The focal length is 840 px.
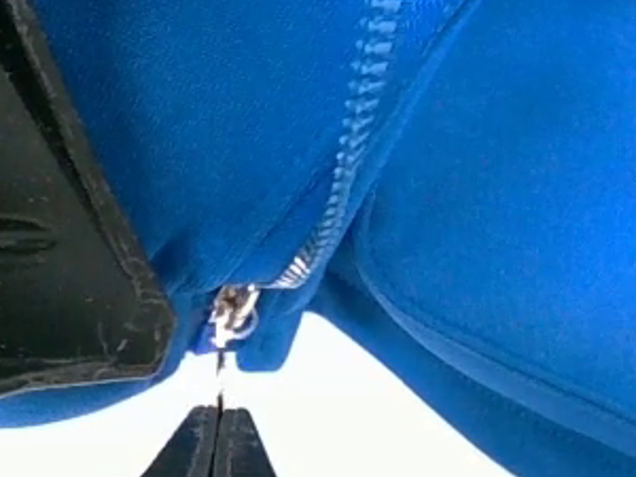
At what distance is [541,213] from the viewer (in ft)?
0.596

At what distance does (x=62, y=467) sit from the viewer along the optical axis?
232 millimetres

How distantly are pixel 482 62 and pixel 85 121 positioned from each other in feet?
0.328

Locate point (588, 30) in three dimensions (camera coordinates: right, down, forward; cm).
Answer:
(5.9, -4.5, 19.1)

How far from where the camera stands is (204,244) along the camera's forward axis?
13.3 cm

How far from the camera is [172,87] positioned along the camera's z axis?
118mm

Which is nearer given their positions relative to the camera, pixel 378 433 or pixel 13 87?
pixel 13 87

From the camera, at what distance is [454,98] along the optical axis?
18.6 cm

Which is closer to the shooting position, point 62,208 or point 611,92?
point 62,208

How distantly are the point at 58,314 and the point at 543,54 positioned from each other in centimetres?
12.5

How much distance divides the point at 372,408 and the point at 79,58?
145mm

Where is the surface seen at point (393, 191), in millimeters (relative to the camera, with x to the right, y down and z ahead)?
(15, -9, 181)

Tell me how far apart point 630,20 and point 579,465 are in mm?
102

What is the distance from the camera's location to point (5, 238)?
0.104 meters

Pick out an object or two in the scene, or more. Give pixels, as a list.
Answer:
- zipper teeth (382, 54)

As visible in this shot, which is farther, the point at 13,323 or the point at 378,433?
the point at 378,433

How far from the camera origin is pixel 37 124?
10.3 centimetres

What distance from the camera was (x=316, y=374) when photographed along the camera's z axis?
23.0 cm
